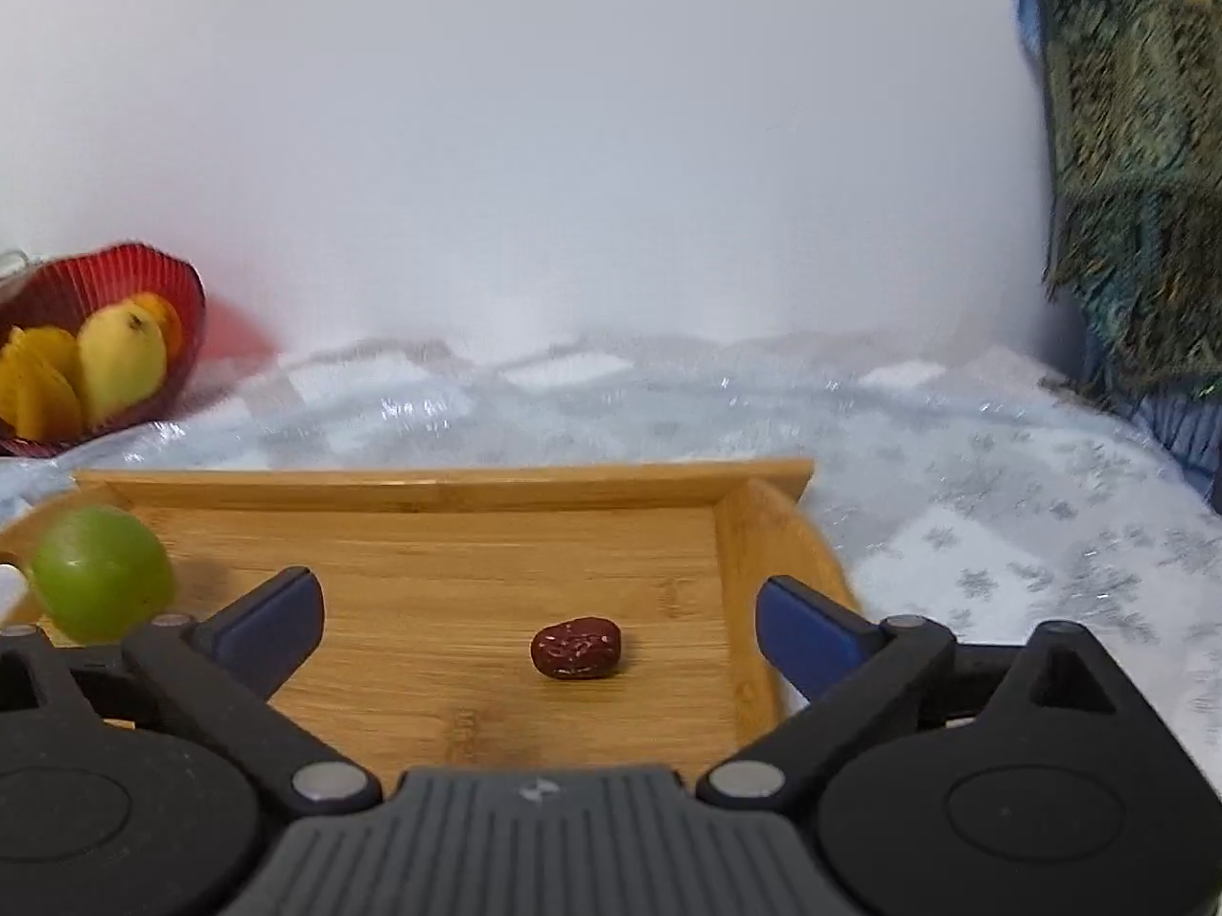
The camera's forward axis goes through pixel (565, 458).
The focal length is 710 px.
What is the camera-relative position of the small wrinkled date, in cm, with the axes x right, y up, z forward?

(1.1, -7.6, 21.4)

